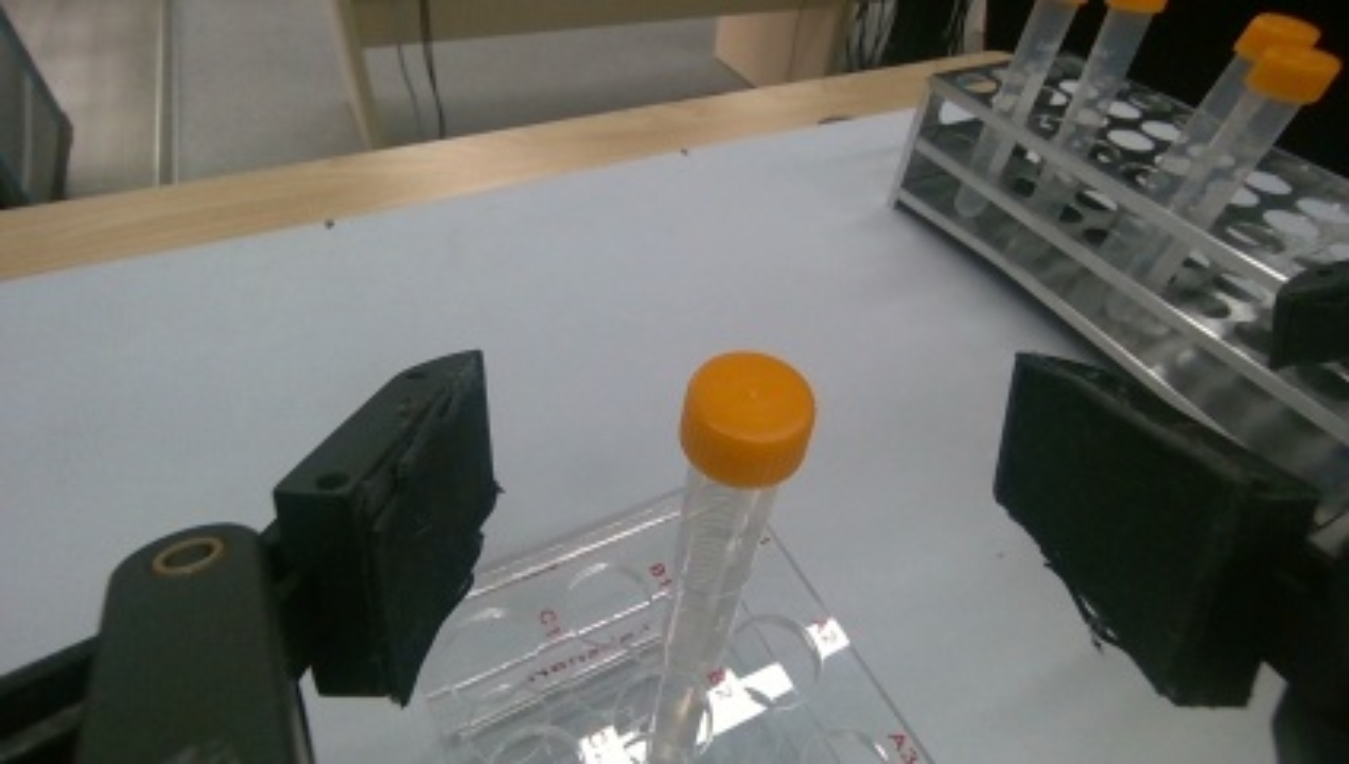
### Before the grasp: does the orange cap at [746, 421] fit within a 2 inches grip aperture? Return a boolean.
true

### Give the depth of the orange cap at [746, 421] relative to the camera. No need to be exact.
4 inches

